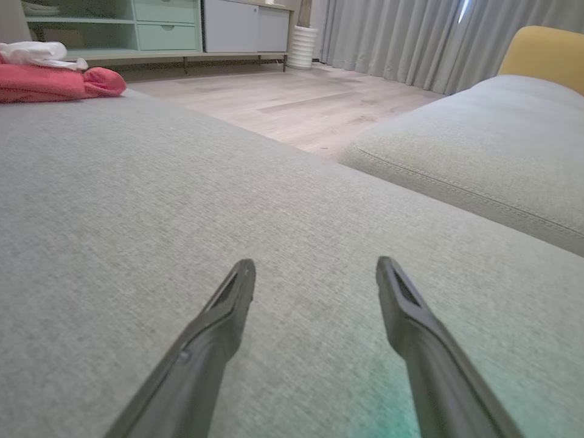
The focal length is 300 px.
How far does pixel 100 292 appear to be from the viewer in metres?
0.117

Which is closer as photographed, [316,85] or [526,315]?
[526,315]

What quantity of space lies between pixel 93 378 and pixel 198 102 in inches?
74.80

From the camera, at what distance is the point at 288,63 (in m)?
3.130

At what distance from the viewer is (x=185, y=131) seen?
29.2cm

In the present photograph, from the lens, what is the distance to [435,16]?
9.639ft

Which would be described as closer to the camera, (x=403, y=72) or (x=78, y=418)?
(x=78, y=418)

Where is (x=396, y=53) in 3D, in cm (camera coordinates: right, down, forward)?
(112.4, -176.6, 326.1)

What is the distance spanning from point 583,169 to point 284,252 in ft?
1.642

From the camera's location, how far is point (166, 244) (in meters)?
0.144

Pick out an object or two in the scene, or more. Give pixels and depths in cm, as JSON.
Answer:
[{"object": "cushion", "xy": [74, 213], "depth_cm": 15.9}]

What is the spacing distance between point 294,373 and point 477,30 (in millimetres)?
3665

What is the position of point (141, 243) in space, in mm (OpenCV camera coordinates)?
(-70, 11, 144)

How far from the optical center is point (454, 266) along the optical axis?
0.506 feet

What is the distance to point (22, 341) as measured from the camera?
0.323 ft

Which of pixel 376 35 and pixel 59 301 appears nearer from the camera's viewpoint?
pixel 59 301

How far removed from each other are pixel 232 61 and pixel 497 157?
9.901 feet

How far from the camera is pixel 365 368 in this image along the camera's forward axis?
0.099 m
